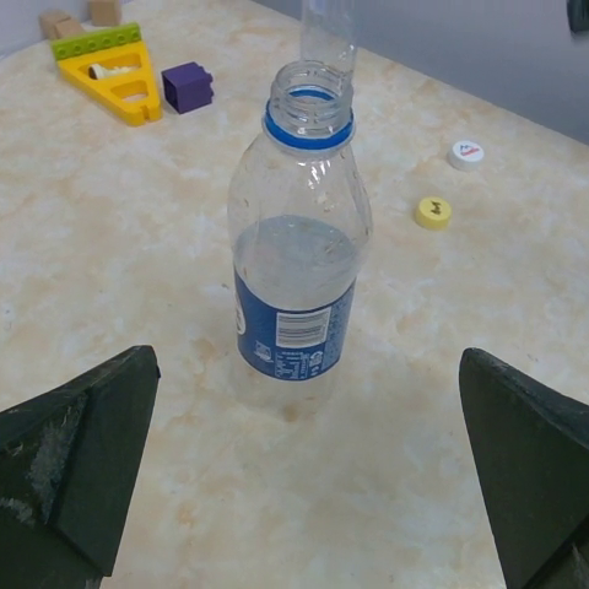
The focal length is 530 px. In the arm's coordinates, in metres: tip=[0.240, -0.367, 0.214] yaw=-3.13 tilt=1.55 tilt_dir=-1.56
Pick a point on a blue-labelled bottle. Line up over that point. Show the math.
Blue-labelled bottle: at (297, 205)
Going straight down, the gripper lands at: (286, 547)
Gap right in the image ≈ -0.002 m
Gap up in the image ≈ 0.078 m
Image right, in the arm's axes = (cos(yaw), sin(yaw)) = (cos(-3.13), sin(-3.13)) = (-1.000, -0.012)
Image up, in the arm's axes = (-sin(yaw), cos(yaw)) = (0.012, -1.000)
Move = gap right · image right + gap up · image up = -0.002 · (-1.000, -0.012) + 0.078 · (0.012, -1.000) = (0.003, -0.078) m
New position = tip + move = (0.240, -0.367) + (0.003, -0.078) = (0.243, -0.445) m
Length of the move = √(0.003² + (-0.078)²) = 0.078 m
Lined up to begin with (within 0.02 m)? 0.078 ≥ 0.02, so no
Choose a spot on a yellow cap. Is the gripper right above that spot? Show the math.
Yellow cap: at (435, 209)
Going straight down, the gripper lands at: (286, 547)
Gap right in the image ≈ 0.123 m
Gap up in the image ≈ 0.271 m
Image right, in the arm's axes = (cos(yaw), sin(yaw)) = (cos(-3.13), sin(-3.13)) = (-1.000, -0.012)
Image up, in the arm's axes = (-sin(yaw), cos(yaw)) = (0.012, -1.000)
Move = gap right · image right + gap up · image up = 0.123 · (-1.000, -0.012) + 0.271 · (0.012, -1.000) = (-0.120, -0.272) m
New position = tip + move = (0.240, -0.367) + (-0.120, -0.272) = (0.120, -0.639) m
Length of the move = √((-0.120)² + (-0.272)²) = 0.297 m
Lined up (within 0.02 m)? 0.297 ≥ 0.02, so no
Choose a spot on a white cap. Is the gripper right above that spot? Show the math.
White cap: at (466, 152)
Going straight down, the gripper lands at: (286, 547)
Gap right in the image ≈ 0.166 m
Gap up in the image ≈ 0.349 m
Image right, in the arm's axes = (cos(yaw), sin(yaw)) = (cos(-3.13), sin(-3.13)) = (-1.000, -0.012)
Image up, in the arm's axes = (-sin(yaw), cos(yaw)) = (0.012, -1.000)
Move = gap right · image right + gap up · image up = 0.166 · (-1.000, -0.012) + 0.349 · (0.012, -1.000) = (-0.162, -0.351) m
New position = tip + move = (0.240, -0.367) + (-0.162, -0.351) = (0.078, -0.718) m
Length of the move = √((-0.162)² + (-0.351)²) = 0.387 m
Lined up (within 0.02 m)? 0.387 ≥ 0.02, so no
